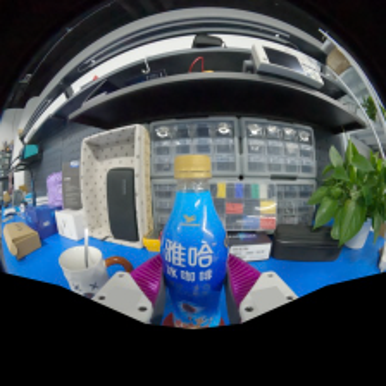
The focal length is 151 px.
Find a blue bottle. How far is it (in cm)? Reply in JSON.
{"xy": [193, 255], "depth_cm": 9.2}
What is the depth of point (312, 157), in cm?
37.8
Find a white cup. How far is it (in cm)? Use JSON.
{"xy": [82, 265], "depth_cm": 18.2}
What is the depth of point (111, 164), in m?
0.466
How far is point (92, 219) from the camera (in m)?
0.452
